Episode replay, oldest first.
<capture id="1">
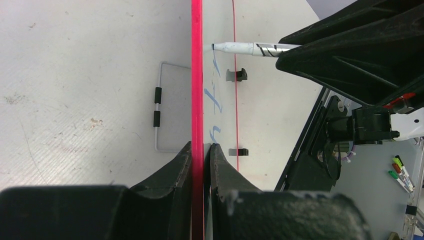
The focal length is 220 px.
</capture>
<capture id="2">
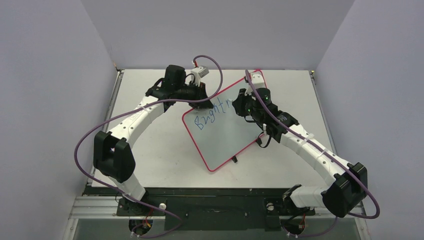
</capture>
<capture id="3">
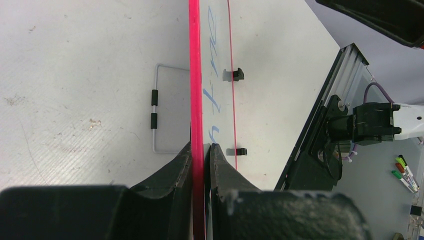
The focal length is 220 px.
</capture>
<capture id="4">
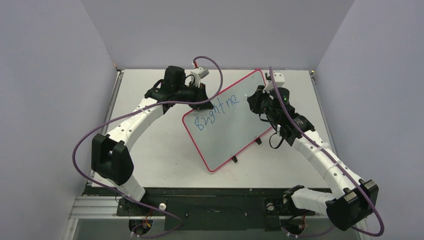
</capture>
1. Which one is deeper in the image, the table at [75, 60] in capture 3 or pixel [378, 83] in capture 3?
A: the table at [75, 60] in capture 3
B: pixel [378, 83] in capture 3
B
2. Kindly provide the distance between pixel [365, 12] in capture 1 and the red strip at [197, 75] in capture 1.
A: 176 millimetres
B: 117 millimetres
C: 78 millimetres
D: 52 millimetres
B
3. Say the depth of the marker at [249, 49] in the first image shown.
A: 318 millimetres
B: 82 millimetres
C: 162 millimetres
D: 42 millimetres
C
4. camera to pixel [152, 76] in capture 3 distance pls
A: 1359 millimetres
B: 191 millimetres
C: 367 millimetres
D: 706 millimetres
C
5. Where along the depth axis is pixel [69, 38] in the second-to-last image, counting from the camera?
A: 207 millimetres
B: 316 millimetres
B
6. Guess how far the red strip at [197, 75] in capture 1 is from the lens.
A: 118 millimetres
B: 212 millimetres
A
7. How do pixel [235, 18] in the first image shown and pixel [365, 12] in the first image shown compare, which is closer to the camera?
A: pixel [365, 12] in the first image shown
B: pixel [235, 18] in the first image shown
A
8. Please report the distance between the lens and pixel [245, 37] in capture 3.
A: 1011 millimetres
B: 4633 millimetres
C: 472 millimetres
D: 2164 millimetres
C
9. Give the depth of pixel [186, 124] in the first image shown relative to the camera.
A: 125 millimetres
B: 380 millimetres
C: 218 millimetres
B
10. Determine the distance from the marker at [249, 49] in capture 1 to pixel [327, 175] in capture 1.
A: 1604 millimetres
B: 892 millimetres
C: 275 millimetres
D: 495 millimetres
D
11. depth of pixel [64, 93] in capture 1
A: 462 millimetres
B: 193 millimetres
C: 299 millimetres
C
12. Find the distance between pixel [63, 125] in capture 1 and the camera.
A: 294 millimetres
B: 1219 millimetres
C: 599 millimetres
A
